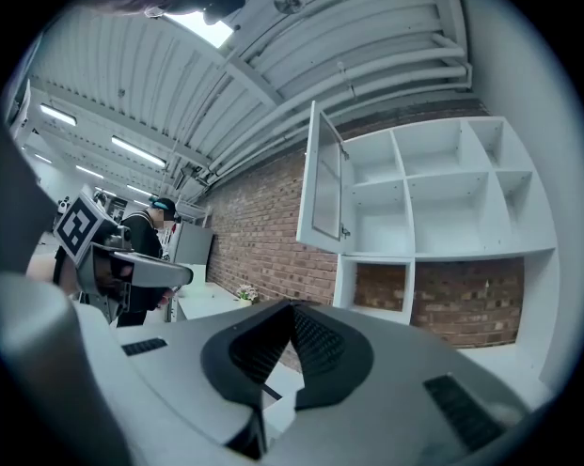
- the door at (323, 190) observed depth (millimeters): 478
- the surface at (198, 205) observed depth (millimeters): 3360
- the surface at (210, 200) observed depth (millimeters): 2774
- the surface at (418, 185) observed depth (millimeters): 488
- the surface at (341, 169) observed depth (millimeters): 644
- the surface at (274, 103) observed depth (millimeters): 1134
